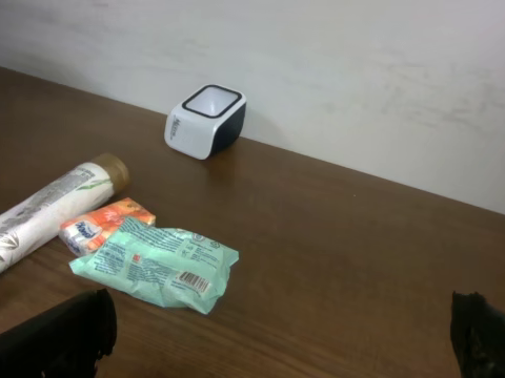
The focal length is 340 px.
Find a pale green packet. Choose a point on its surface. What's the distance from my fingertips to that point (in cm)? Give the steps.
Where the fingertips would meet: pixel (272, 312), depth: about 9.5 cm
Pale green packet: pixel (163, 264), depth: about 29.0 cm
Ahead = object depth - fingertip depth = 29.0 - 9.5 = 19.5 cm
Right of the fingertips: about -9.3 cm
Down from the fingertips: about 3.0 cm
Distance = sqrt(ahead^2 + right^2 + down^2) = sqrt(19.5^2 + (-9.3)^2 + 3.0^2) = 21.8 cm
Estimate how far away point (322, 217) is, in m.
0.46
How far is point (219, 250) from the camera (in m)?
0.31
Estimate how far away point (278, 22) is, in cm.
54.4
